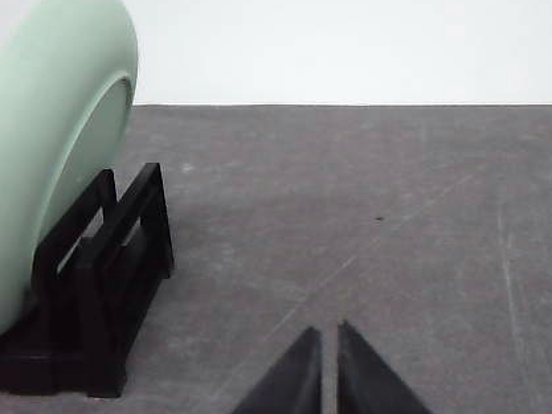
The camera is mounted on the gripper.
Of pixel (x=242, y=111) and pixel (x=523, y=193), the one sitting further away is pixel (x=242, y=111).
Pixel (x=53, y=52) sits 24.4 cm from the camera.
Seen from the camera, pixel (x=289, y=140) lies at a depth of 61.6 cm.
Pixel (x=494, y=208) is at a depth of 47.1 cm.
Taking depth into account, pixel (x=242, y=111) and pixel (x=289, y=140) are 11.0 cm apart.
